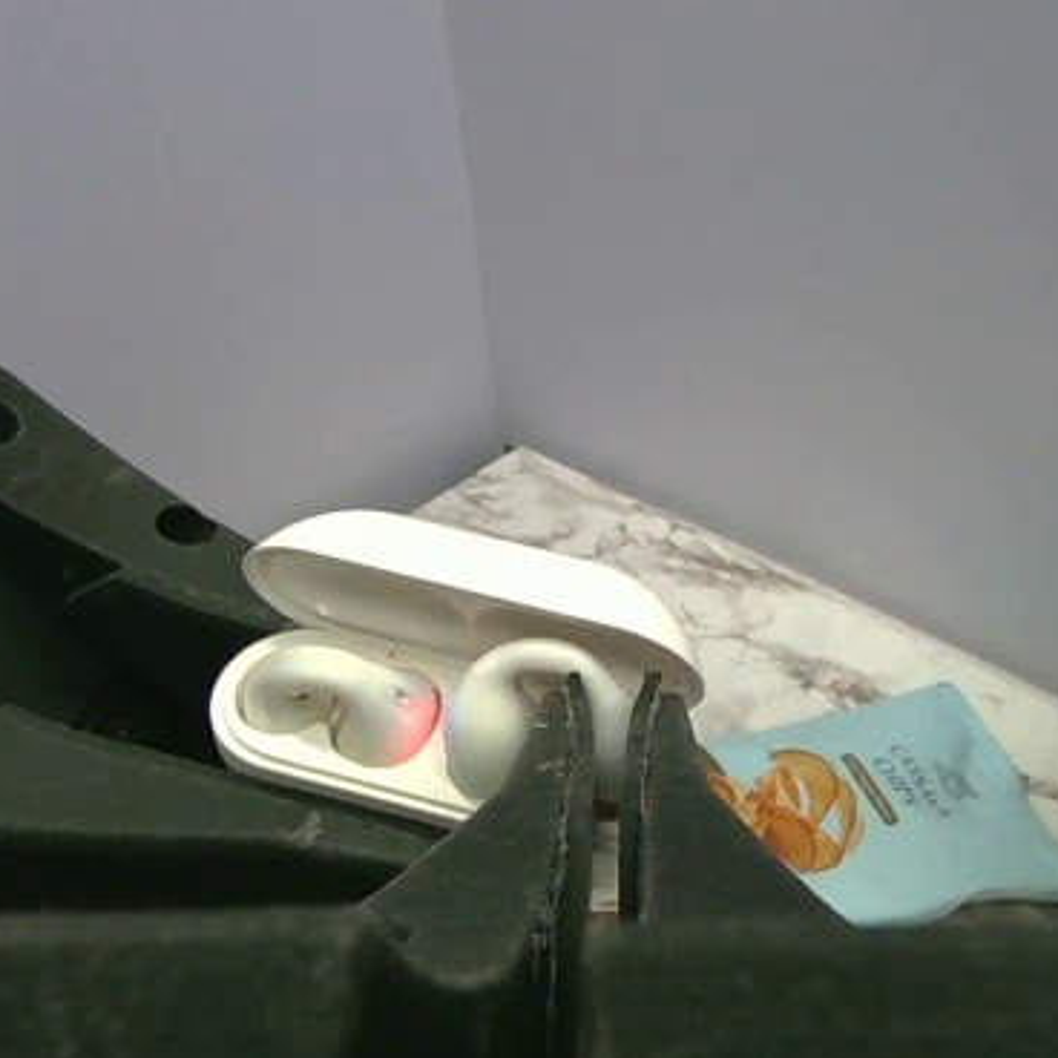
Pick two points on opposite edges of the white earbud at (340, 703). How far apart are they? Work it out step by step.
Actual size ≈ 2.8 cm
Edge pixels: (247, 677), (432, 730)
Apparent size = √((432 - 247)² + (730 - 677)²) = 192 px
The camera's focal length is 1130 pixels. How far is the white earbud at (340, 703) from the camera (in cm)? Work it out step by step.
Depth = focal length · actual size / apparent size = 1130 · 2.8 / 192 = 16.5 cm
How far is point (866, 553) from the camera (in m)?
0.841
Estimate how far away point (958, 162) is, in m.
0.640
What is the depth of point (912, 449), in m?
0.765
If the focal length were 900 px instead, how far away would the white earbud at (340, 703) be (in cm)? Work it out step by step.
Depth = focal length · actual size / apparent size = 900 · 2.8 / 192 = 13.1 cm
